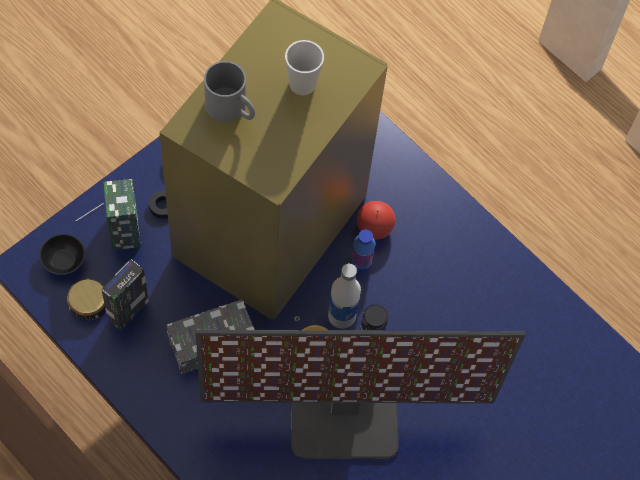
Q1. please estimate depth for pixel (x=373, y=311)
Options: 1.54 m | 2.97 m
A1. 2.97 m

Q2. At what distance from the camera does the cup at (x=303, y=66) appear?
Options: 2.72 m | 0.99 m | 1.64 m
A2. 2.72 m

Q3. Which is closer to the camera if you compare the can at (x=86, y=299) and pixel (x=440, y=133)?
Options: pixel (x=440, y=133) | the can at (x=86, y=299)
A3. the can at (x=86, y=299)

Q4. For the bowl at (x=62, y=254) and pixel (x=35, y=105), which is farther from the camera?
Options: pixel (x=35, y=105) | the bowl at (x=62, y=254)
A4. pixel (x=35, y=105)

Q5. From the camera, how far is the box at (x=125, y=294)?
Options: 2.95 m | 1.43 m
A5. 2.95 m

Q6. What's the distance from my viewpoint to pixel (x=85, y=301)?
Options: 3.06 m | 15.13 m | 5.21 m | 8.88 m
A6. 3.06 m

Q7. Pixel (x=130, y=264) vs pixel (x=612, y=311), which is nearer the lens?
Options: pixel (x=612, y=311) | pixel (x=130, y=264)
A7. pixel (x=130, y=264)

